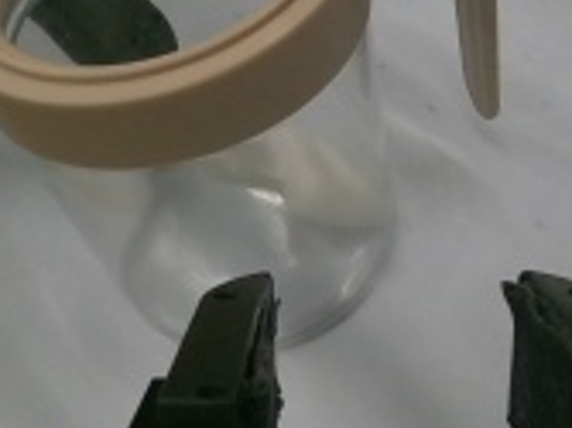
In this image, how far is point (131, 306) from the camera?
20.8 cm

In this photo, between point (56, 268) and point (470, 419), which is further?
point (56, 268)

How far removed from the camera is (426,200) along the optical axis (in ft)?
0.686

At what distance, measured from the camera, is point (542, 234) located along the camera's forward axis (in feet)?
0.639

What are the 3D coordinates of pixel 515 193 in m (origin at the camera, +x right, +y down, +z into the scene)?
(0.064, -0.005, 0.205)

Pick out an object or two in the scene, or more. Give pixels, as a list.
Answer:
- jar [248, 214]

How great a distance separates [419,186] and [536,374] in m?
0.125

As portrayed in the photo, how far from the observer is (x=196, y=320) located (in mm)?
92

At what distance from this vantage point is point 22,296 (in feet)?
0.711

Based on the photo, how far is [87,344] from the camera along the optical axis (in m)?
0.203

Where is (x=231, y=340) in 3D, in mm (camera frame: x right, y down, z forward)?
(-6, 15, 85)

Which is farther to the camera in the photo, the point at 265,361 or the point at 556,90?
the point at 556,90

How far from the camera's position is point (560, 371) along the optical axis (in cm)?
8.3

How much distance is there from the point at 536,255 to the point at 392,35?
98 millimetres

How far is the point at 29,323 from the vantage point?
0.210 metres

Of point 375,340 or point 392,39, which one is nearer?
point 375,340
